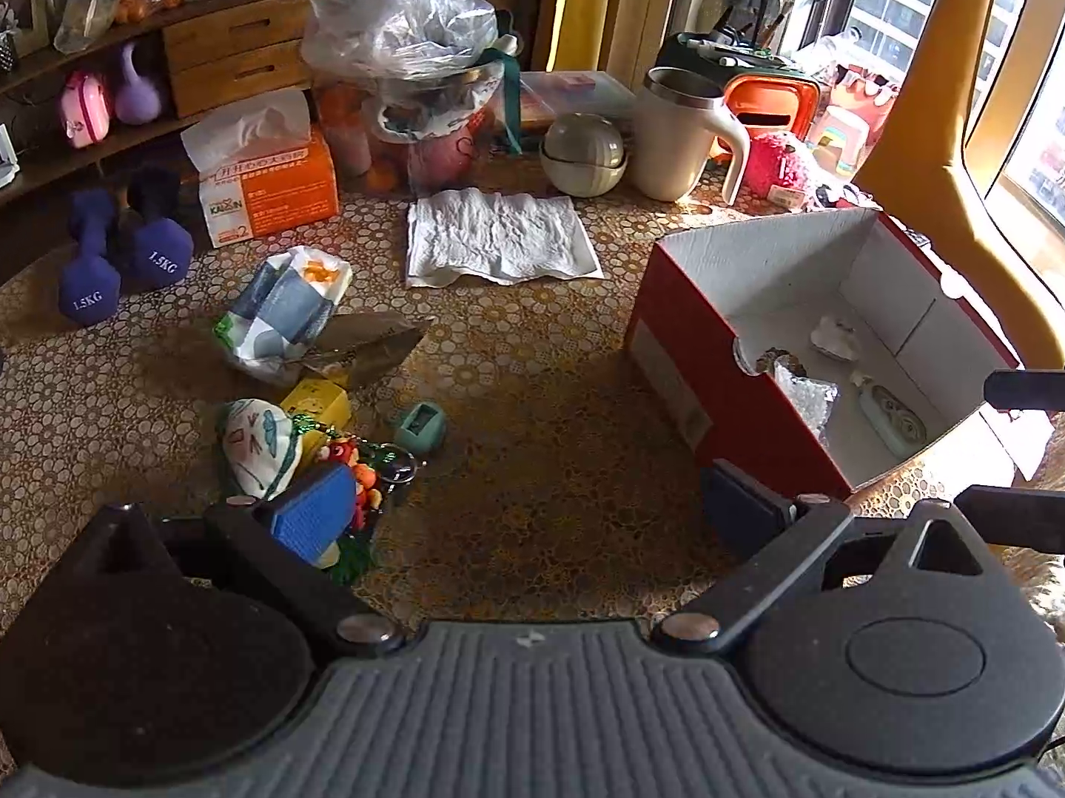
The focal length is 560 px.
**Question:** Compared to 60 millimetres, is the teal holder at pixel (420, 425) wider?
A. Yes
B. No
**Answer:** B

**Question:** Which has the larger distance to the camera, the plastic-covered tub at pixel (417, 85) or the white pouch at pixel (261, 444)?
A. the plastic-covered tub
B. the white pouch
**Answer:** A

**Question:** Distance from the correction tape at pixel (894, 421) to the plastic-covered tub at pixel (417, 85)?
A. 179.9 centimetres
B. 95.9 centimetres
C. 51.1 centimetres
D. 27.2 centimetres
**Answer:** C

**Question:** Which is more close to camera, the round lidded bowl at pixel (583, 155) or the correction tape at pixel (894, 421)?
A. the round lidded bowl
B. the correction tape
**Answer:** B

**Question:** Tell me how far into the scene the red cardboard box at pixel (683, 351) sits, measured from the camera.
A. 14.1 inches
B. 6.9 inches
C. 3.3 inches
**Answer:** A

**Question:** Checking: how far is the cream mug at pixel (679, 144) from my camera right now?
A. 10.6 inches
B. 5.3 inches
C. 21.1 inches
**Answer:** C

